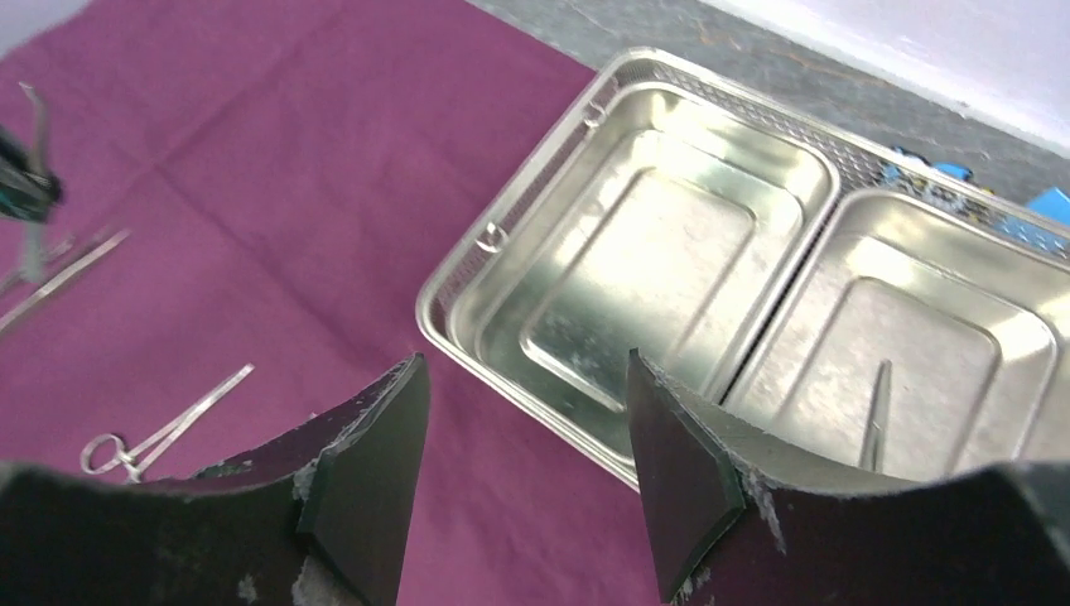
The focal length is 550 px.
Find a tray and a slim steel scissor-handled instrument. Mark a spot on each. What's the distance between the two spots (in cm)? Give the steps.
Tray: at (919, 293), depth: about 35.1 cm
Slim steel scissor-handled instrument: at (124, 457), depth: about 36.6 cm
Difference across the image: about 53.9 cm
Depth difference = 36.6 - 35.1 = 1.5 cm
Total distance = sqrt(difference across the image^2 + depth difference^2) = sqrt(53.9^2 + 1.5^2) = 53.9 cm
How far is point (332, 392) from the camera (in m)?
0.369
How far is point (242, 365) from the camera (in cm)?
38.4
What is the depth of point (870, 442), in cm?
31.5
